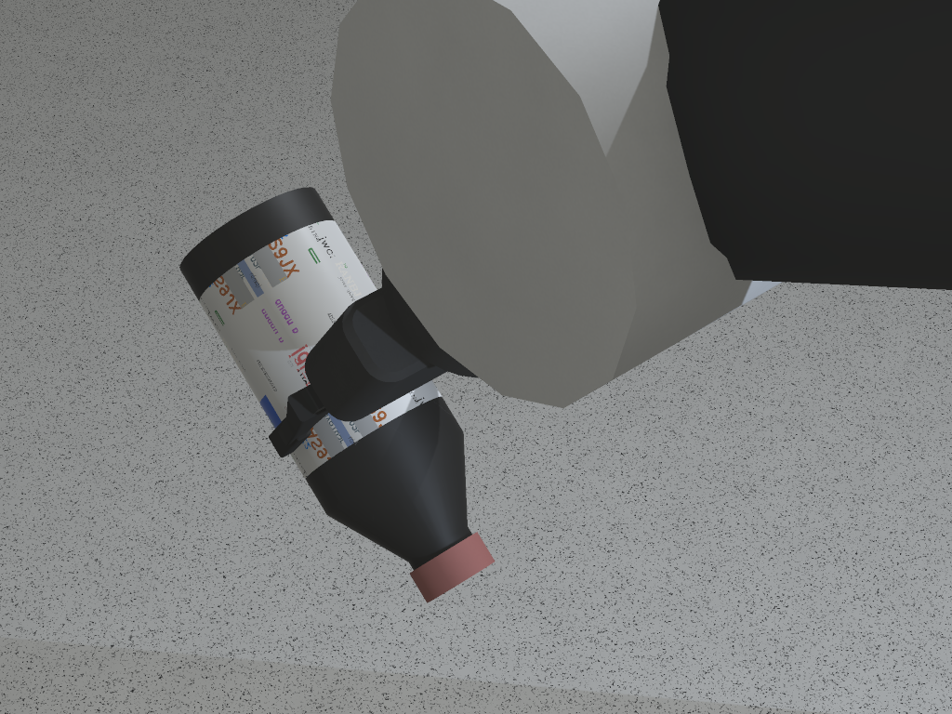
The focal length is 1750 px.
From point <380, 296> to the bottle seen at <373, 459> it is 0.3ft.
Relative to the camera, the bottle seen at <373, 459> sits at a depth of 2.1ft.
Comparing point <750, 520> and point <72, 182>, the more distant object is point <72, 182>.
